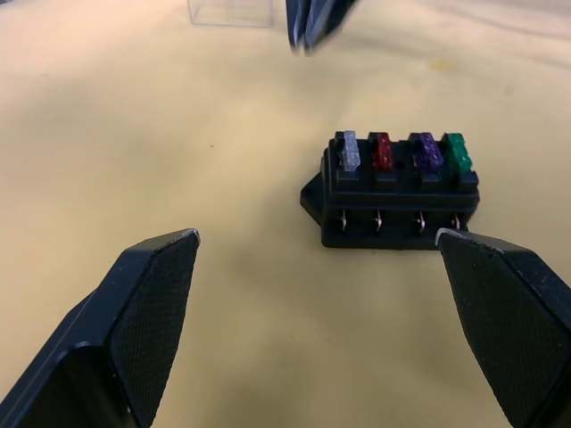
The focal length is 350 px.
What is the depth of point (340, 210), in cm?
14.0
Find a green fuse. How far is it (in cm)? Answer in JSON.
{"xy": [457, 153], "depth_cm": 13.8}
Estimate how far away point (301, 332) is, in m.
0.12
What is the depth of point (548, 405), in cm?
6.2
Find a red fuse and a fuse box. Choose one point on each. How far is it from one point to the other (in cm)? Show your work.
Red fuse: pixel (384, 153), depth ~ 14.2 cm
Fuse box: pixel (381, 193), depth ~ 13.6 cm
Gap in the image plane ~ 1.7 cm
Depth gap = 14.2 - 13.6 = 0.6 cm
Total distance = sqrt(gap in the image plane**2 + depth gap**2) = sqrt(1.7**2 + 0.6**2) = 1.8 cm
